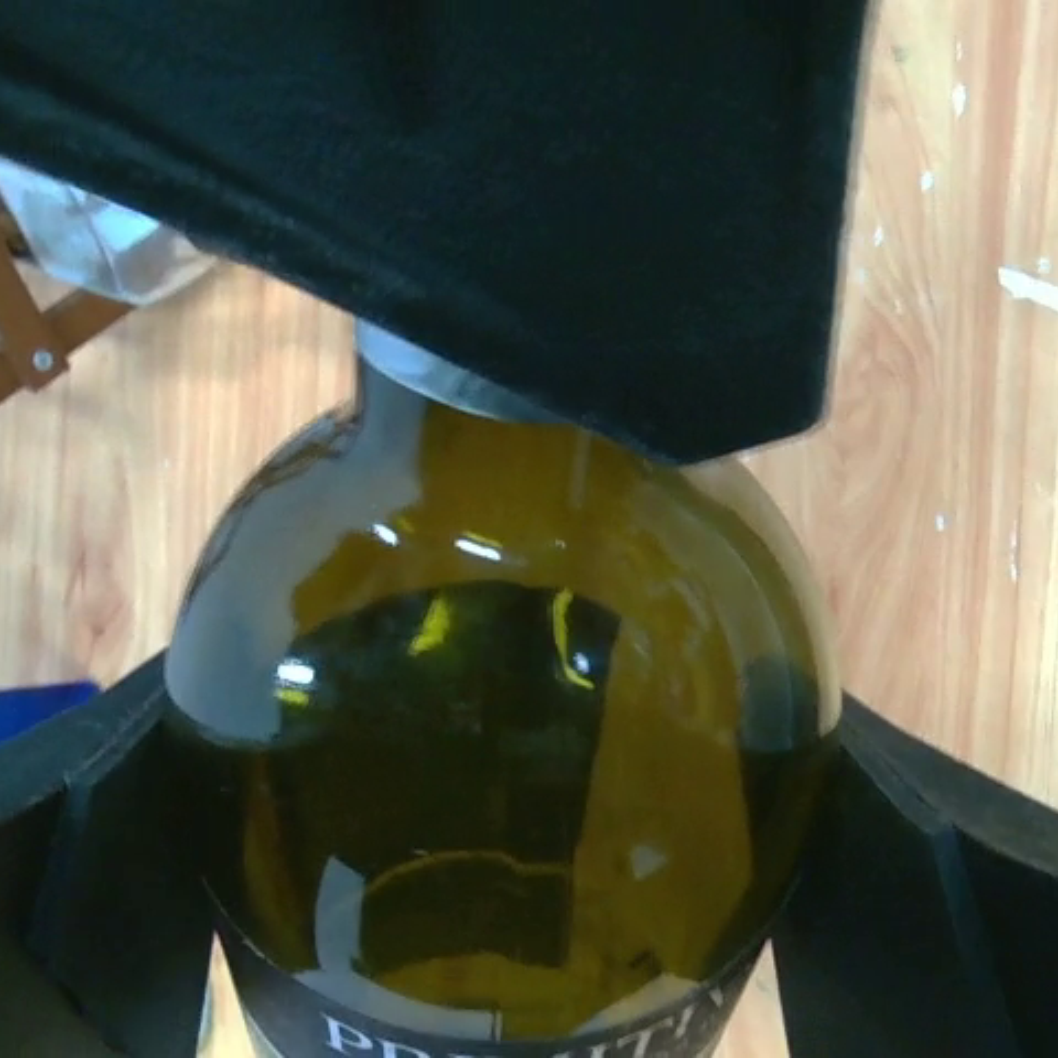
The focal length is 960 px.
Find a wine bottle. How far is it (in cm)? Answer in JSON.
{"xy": [497, 671], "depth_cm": 8.3}
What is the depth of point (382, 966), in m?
0.092
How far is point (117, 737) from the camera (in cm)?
9.7
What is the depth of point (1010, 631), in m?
0.287
